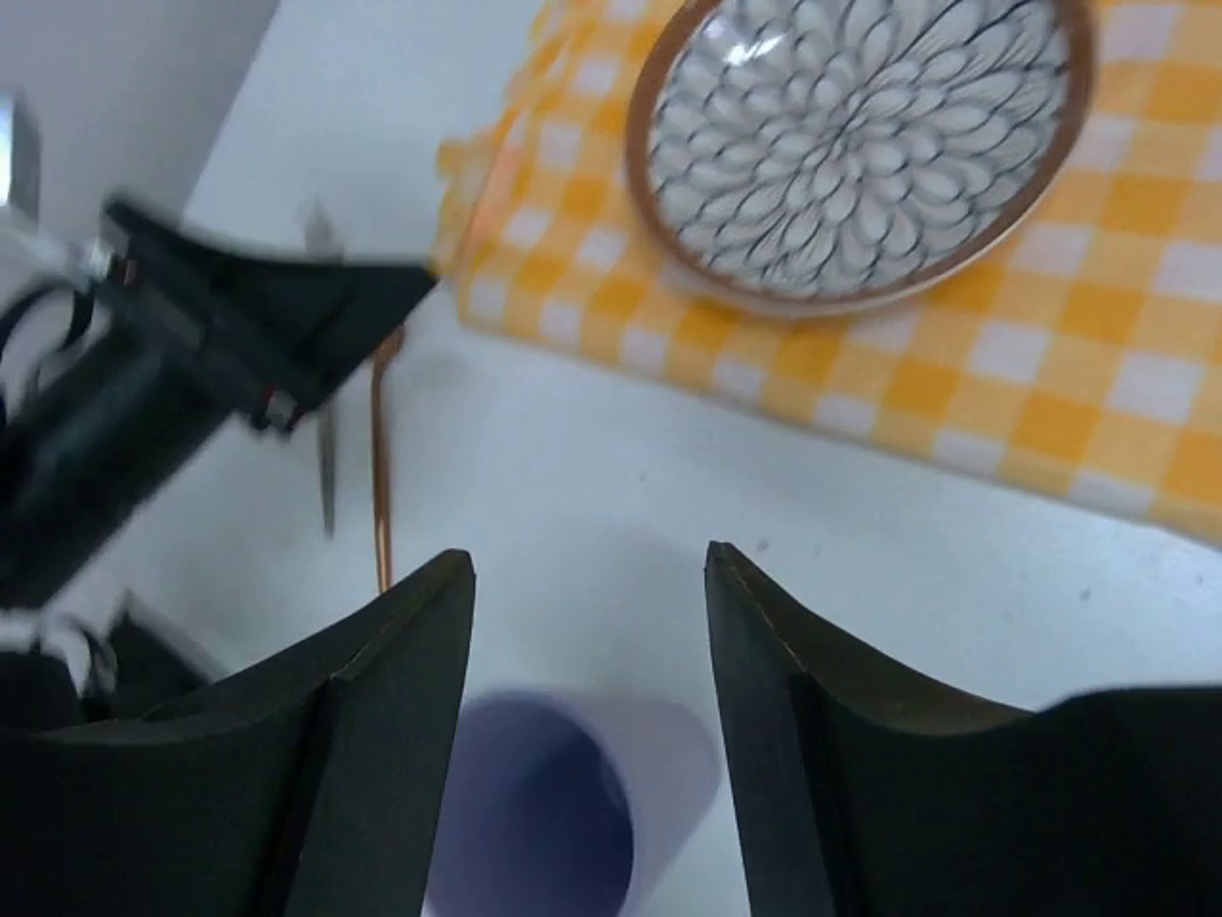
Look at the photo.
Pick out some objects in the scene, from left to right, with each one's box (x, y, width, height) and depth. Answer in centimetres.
brown utensil: [370, 327, 37, 265], 46.5 cm
purple cup: [428, 692, 292, 225], 31.8 cm
yellow checkered cloth: [435, 0, 787, 543], 29.3 cm
patterned bowl: [626, 0, 468, 317], 36.8 cm

